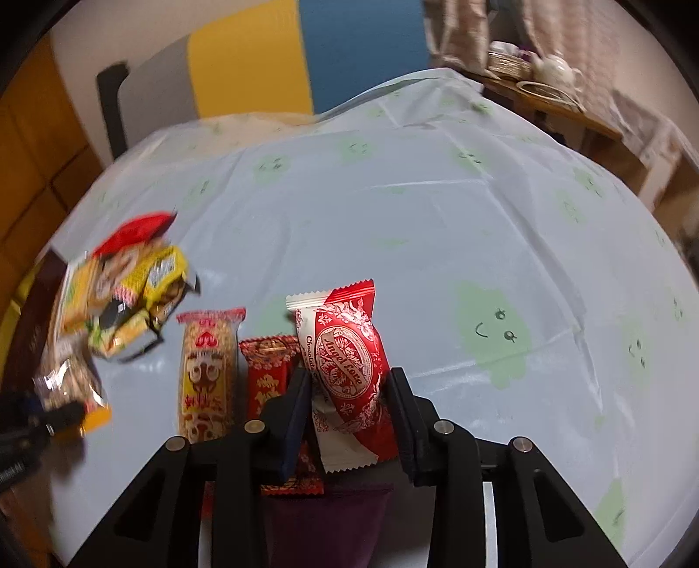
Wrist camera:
Measured from the camera, pixel (391, 166) is 23.2 centimeters away.
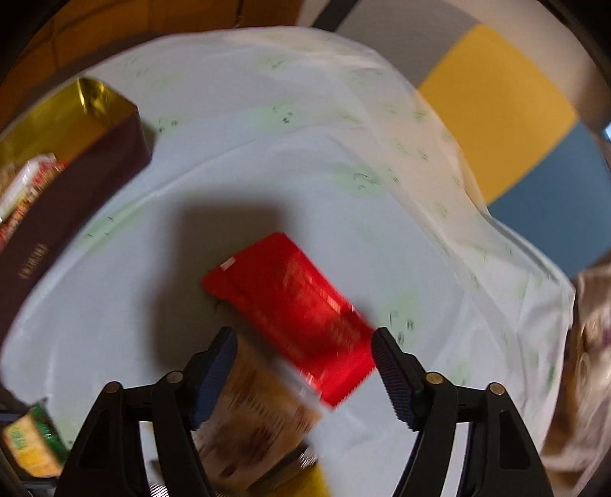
Measured from the camera, pixel (221, 309) is 13.6 centimeters away.
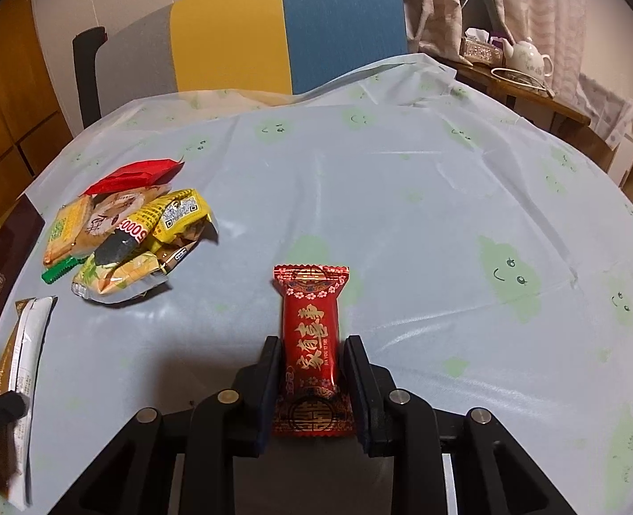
Measured from the camera, pixel (262, 428) is 6.6 centimeters away.
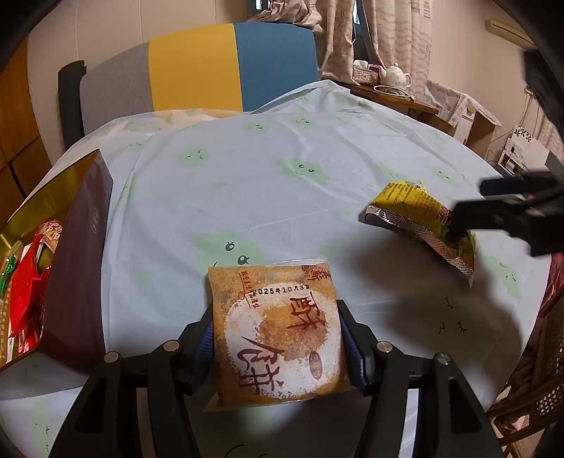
Measured from the camera, pixel (125, 161) is 27.6 centimeters away.
